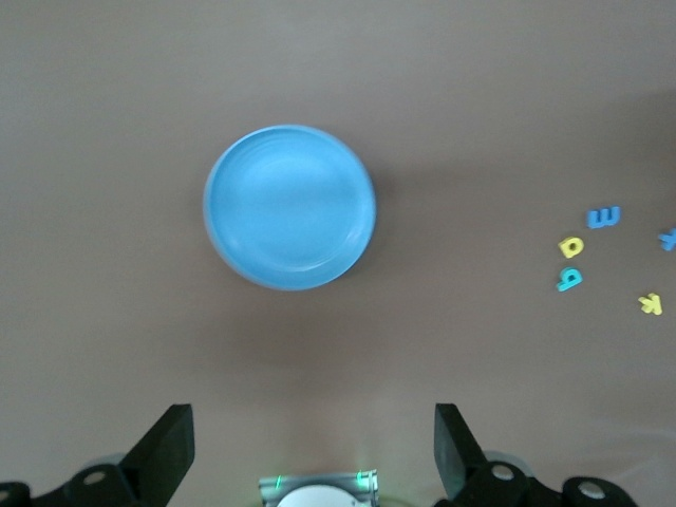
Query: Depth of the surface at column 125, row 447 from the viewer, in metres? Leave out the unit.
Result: 0.627
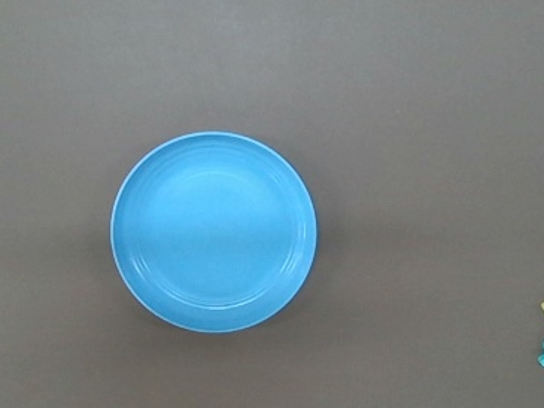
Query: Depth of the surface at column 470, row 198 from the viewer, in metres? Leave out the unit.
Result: 0.587
